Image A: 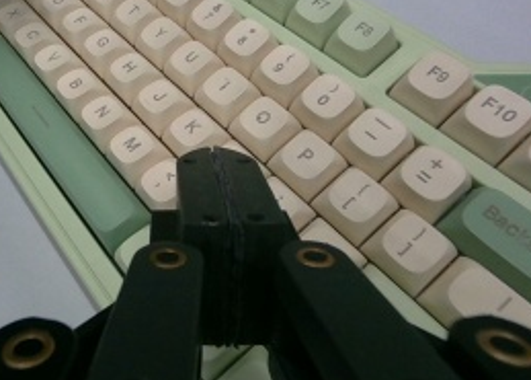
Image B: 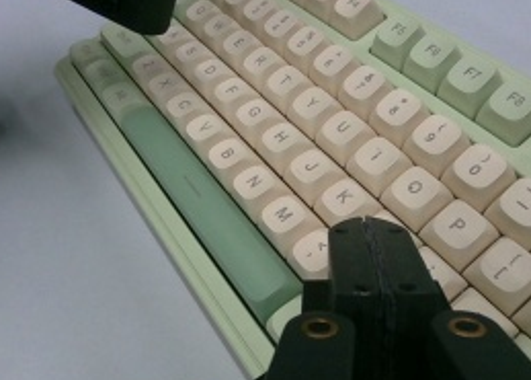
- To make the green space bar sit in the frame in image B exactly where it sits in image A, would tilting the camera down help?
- yes
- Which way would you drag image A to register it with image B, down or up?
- down
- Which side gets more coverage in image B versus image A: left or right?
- left
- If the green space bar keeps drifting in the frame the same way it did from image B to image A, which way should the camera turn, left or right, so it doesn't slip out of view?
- left
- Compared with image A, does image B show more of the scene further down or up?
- up
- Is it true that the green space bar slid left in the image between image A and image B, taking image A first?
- no
